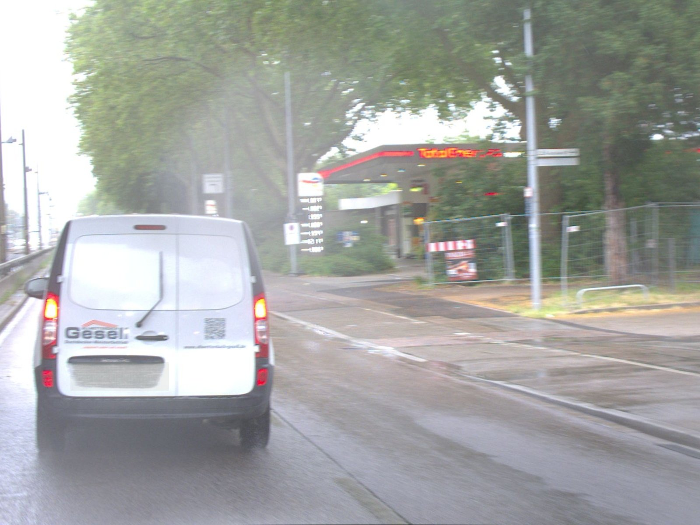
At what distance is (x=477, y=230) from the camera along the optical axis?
43566mm

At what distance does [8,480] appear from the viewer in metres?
10.2

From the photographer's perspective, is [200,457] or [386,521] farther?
[200,457]

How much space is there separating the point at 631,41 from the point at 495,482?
20.5 meters

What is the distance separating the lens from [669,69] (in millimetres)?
29155

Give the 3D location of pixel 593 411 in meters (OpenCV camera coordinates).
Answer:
(2.31, 1.40, 14.23)

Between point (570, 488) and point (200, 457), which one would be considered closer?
point (570, 488)

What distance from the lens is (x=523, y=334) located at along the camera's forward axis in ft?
86.4

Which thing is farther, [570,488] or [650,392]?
[650,392]

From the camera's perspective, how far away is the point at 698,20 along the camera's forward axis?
29.5 m

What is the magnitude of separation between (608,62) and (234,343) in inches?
847

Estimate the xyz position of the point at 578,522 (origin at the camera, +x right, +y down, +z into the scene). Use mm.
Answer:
(1311, 1483, 8599)

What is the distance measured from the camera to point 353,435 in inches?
500

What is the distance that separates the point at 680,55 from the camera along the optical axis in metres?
29.1

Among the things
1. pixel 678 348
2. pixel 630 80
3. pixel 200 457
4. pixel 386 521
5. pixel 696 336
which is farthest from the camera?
pixel 630 80

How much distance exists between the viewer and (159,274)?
1037 cm

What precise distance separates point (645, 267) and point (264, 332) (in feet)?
81.9

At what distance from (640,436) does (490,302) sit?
75.3 ft

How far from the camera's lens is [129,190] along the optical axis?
10346 millimetres

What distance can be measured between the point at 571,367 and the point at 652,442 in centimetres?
691

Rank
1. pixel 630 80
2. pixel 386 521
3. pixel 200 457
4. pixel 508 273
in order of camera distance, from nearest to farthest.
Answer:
pixel 386 521 < pixel 200 457 < pixel 630 80 < pixel 508 273

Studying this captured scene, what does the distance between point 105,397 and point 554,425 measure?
473 centimetres

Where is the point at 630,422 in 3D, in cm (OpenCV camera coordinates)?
(248, 141, 1328)
